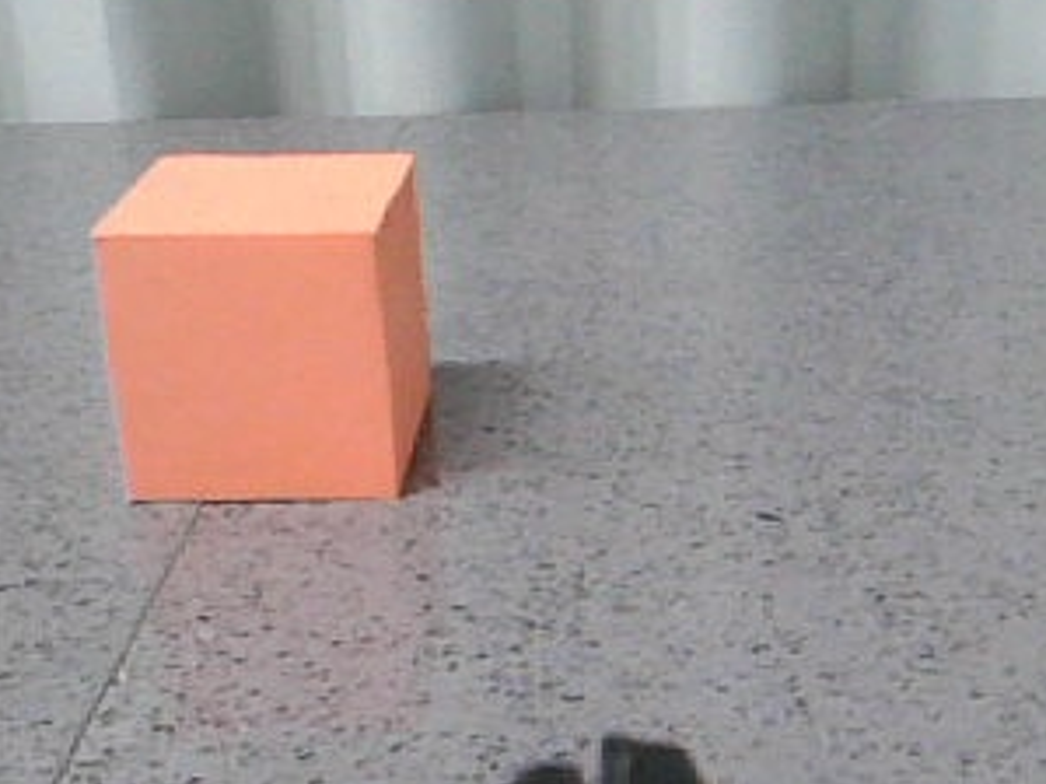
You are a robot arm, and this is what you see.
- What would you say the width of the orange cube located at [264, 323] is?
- Width-wise, the orange cube located at [264, 323] comes in at 7.4 cm.
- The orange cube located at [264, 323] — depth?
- From where the picture was taken, the orange cube located at [264, 323] is about 36.5 cm away.
